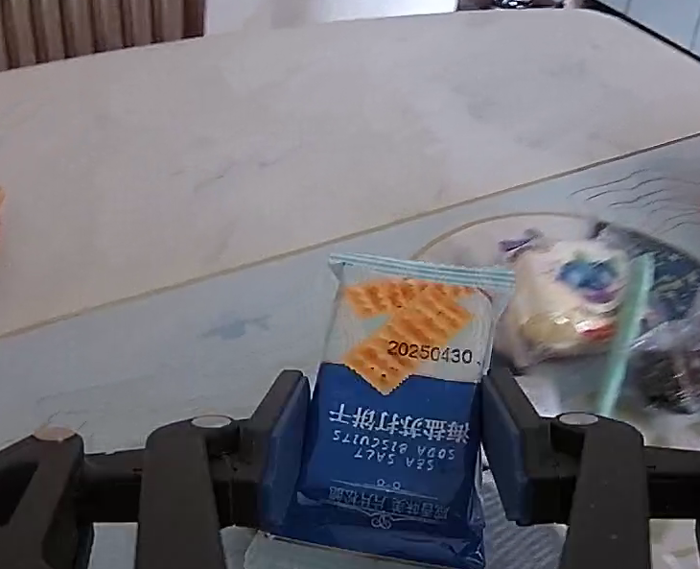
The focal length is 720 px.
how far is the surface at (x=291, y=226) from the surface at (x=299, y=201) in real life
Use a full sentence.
The surface at (x=299, y=201) and the surface at (x=291, y=226) sit about 0.026 meters from each other.
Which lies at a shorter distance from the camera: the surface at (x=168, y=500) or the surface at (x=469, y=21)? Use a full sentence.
Between the surface at (x=168, y=500) and the surface at (x=469, y=21), the one that comes first in depth is the surface at (x=168, y=500).
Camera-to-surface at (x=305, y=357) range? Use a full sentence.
The surface at (x=305, y=357) has a depth from the camera of 0.354 meters.
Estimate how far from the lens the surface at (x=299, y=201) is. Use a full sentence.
The distance from the camera to the surface at (x=299, y=201) is 0.449 meters.
